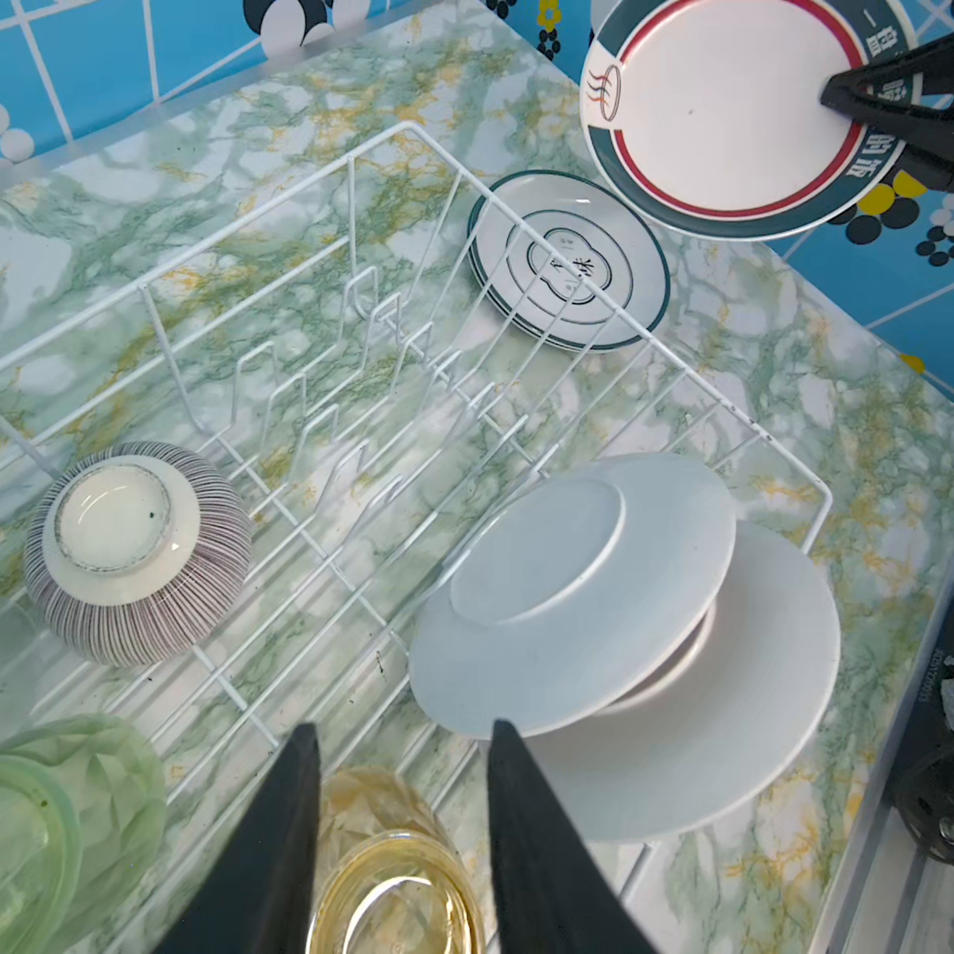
Q1. If one arm comes in from the left edge of the photo and another from the right, which arm is farther from the striped ribbed bowl at (122,630), right or left?
A1. right

Q2. Which half of the frame is the better place to drop a tool that must not touch the striped ribbed bowl at (122,630), left or right?
A2. right

